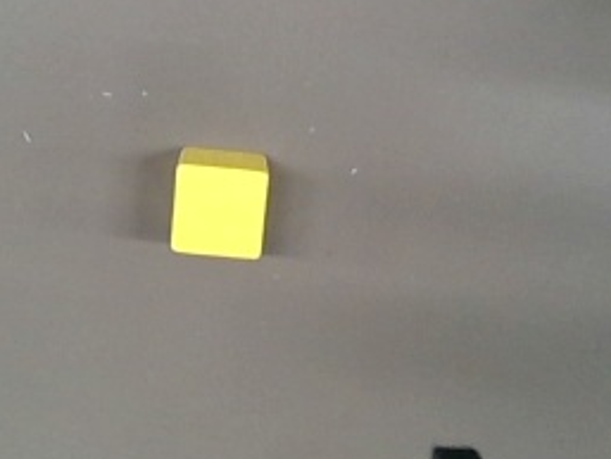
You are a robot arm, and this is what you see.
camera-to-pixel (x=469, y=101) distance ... 21.2 in
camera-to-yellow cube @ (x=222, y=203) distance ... 19.7 in
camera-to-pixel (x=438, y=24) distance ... 20.6 in
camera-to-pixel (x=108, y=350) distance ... 22.4 in
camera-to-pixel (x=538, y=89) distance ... 21.2 in
